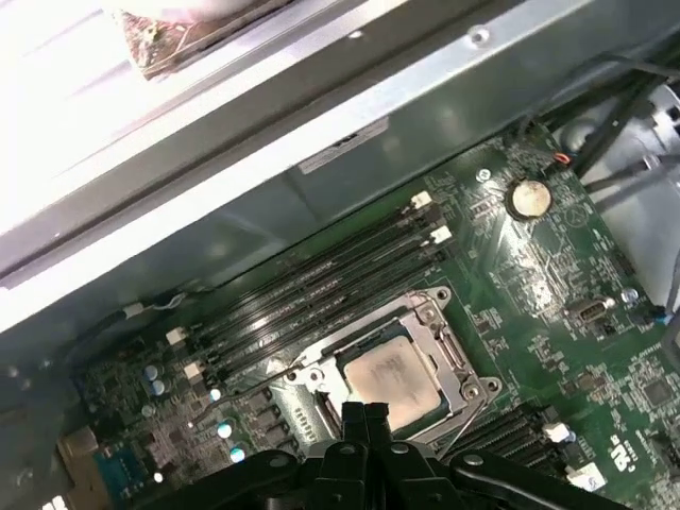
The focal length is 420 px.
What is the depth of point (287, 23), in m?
0.27
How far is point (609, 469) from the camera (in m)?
0.22
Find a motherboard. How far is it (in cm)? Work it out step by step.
Location: (475, 302)
Edge pixels: (160, 322), (658, 324)
Span in pixels = sqrt((658 - 160)^2 + (324 - 322)^2) = 498 px
Real span: about 27.3 cm
Distance = focal length * real span / span in pixels = 420 * 27.3 / 498 = 23.0 cm
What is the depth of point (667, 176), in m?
0.24
